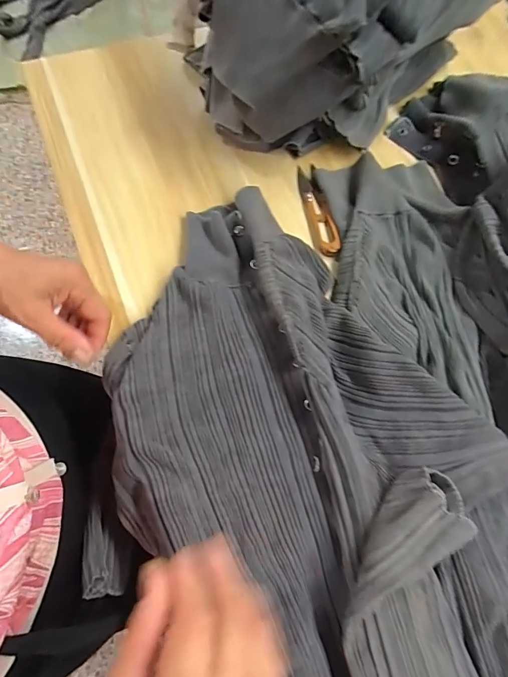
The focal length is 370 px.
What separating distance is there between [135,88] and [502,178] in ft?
1.439

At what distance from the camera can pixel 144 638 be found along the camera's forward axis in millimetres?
197

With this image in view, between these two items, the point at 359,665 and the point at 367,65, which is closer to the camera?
the point at 359,665

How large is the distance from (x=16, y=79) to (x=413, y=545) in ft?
5.429

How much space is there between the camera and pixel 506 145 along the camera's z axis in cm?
41.1

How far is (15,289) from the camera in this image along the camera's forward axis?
0.943 ft

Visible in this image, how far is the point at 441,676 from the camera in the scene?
0.864 ft

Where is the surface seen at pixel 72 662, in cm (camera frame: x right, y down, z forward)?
(-17.0, 30.3, 35.0)

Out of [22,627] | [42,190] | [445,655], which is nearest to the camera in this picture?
[445,655]

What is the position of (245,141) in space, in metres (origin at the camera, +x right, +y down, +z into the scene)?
(-0.009, -0.219, 0.415)

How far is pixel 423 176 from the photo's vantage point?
0.452 meters

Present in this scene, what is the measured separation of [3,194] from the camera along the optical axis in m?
1.205

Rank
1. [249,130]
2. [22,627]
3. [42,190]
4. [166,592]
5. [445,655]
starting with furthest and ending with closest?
[42,190]
[249,130]
[22,627]
[445,655]
[166,592]

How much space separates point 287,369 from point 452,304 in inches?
7.50

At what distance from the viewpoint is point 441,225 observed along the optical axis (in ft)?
1.365

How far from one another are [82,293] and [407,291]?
12.27 inches

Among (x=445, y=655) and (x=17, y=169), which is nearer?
(x=445, y=655)

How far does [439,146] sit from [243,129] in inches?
9.35

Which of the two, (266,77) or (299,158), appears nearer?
(266,77)

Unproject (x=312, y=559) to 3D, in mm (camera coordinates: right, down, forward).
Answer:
(47, 178, 301)

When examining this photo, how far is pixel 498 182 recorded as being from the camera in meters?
0.392

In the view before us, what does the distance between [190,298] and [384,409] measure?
0.201 metres

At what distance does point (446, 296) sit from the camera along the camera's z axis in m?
0.389
